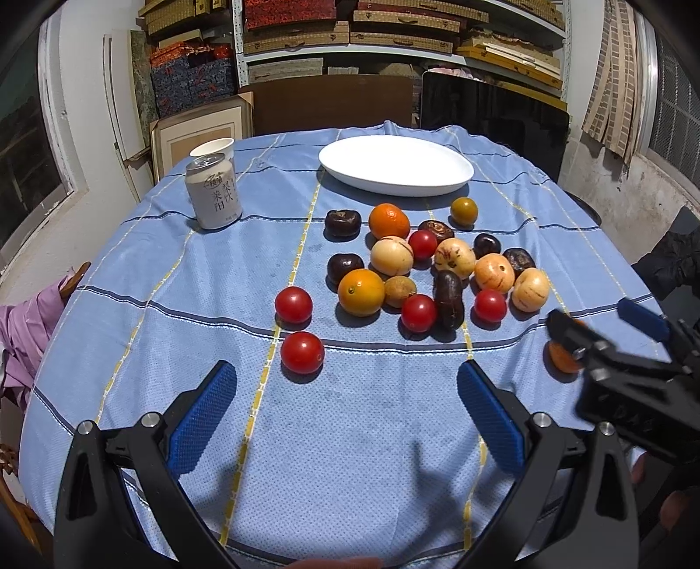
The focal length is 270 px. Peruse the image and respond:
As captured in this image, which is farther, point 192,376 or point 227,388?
point 192,376

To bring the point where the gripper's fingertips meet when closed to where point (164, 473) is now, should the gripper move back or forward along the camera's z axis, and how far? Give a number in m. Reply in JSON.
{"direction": "back", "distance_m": 0.087}

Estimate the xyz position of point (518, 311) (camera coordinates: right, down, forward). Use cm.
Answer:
(16.7, 2.2, 22.2)

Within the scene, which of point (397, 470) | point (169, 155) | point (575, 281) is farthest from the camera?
point (169, 155)

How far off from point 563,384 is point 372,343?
0.176 metres

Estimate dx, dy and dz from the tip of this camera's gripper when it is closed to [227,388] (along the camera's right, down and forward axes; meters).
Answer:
(-0.049, 0.007, -0.032)

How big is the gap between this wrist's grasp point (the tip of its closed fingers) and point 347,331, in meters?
0.084

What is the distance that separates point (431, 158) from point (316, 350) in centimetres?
43.9

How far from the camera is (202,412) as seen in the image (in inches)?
2.97

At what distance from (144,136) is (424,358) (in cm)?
178.9

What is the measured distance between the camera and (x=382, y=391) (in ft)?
0.582

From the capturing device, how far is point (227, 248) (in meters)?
0.289

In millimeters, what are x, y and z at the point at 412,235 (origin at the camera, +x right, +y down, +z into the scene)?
(66, -53, 257)

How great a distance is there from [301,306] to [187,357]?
0.109 metres

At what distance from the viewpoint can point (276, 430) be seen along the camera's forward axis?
15.7 cm

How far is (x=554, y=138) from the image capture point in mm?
1068

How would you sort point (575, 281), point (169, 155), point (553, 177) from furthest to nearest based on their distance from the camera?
1. point (553, 177)
2. point (169, 155)
3. point (575, 281)

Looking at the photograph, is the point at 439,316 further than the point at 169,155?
No

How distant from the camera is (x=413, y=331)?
0.667ft

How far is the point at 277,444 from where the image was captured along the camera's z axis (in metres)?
0.151

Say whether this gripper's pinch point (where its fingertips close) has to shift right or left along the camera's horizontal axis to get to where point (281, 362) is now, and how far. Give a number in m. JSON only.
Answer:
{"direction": "left", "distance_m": 0.049}

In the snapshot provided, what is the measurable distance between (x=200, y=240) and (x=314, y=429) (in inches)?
10.45

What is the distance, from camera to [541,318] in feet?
0.701

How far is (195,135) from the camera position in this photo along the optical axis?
1112 mm

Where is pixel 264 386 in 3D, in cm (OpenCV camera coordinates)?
(-5.9, 7.1, 18.0)

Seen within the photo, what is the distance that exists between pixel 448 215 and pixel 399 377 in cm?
24.4
